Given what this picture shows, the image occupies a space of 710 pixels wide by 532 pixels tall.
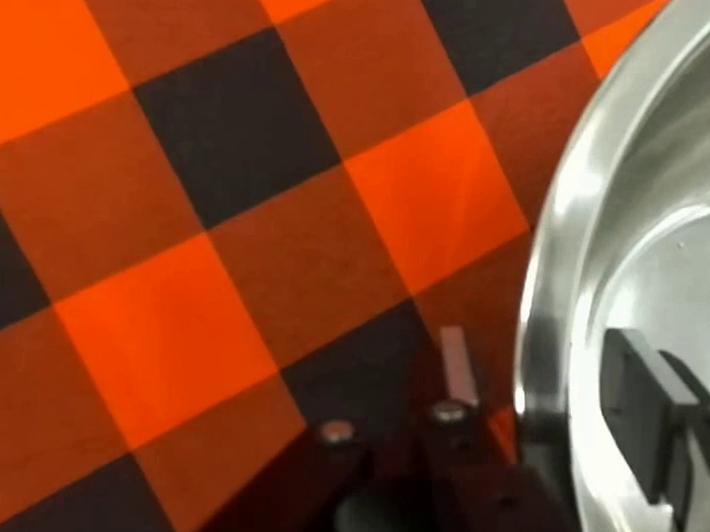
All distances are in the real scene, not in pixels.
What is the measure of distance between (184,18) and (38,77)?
0.038 metres

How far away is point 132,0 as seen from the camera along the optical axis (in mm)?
191

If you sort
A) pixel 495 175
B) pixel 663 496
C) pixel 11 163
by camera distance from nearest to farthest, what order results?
pixel 663 496
pixel 11 163
pixel 495 175

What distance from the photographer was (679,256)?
0.196 meters

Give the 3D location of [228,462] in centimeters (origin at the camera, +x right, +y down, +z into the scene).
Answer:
(-3.1, 4.9, 18.7)

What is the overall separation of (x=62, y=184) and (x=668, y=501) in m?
0.152

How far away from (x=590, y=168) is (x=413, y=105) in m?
0.078

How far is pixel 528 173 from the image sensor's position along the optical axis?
0.206 metres

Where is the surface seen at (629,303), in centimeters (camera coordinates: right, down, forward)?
(7.3, 1.0, 19.5)

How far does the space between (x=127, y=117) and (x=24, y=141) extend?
0.024 m

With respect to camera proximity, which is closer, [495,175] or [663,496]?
[663,496]

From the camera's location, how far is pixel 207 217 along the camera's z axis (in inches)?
7.49

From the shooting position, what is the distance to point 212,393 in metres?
0.187

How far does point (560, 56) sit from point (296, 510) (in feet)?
0.518

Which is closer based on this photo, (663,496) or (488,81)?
(663,496)

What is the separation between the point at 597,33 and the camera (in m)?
0.212

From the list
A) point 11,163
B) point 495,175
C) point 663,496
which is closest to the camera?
point 663,496

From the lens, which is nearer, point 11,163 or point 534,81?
point 11,163

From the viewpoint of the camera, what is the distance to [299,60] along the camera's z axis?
0.197 metres

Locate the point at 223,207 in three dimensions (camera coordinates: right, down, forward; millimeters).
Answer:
(-33, -15, 191)

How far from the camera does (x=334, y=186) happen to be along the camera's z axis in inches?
7.73

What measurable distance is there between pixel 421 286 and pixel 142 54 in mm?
91

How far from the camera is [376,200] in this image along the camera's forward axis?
198mm
